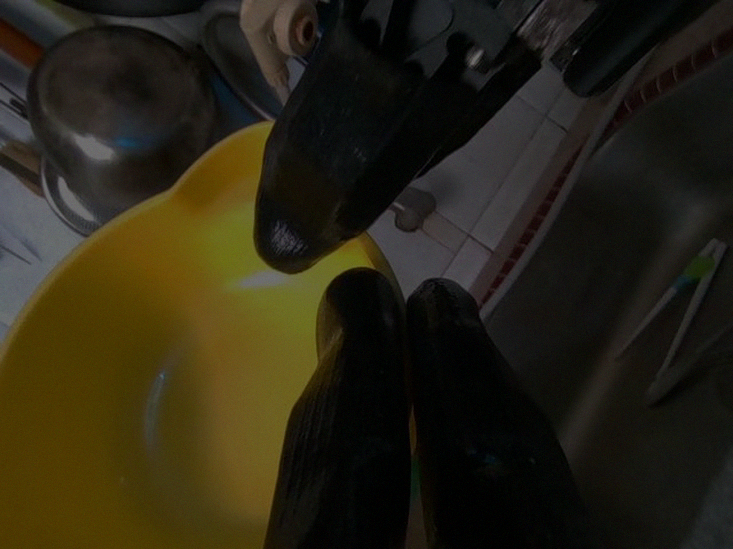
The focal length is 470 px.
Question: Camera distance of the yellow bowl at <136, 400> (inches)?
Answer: 6.0 in.

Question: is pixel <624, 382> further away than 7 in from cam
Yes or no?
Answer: Yes.

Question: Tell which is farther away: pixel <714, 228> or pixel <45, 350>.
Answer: Pixel <714, 228>.

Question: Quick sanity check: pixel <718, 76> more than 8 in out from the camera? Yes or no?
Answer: Yes.

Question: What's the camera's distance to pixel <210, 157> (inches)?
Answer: 5.5 in.

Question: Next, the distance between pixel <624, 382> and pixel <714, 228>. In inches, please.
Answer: 7.0 in.

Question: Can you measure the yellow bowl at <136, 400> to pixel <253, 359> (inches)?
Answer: 1.6 in.

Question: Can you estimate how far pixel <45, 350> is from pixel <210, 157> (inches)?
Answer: 3.0 in.

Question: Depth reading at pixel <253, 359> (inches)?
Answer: 6.2 in.

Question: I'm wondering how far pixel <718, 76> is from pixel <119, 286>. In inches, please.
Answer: 18.6 in.

